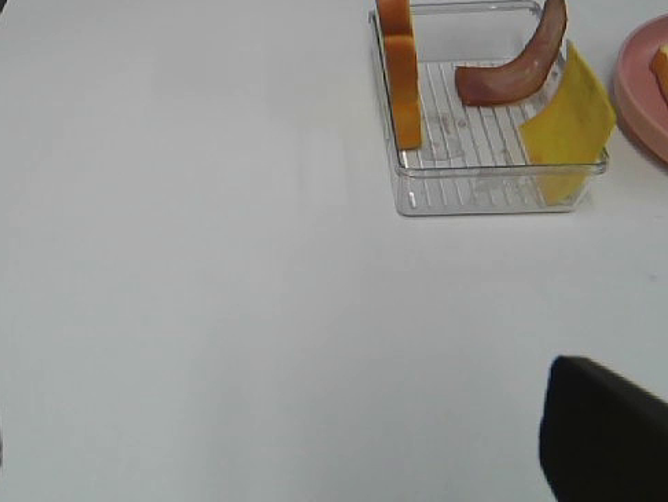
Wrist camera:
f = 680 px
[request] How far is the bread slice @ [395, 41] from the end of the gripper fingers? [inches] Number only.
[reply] 14.4
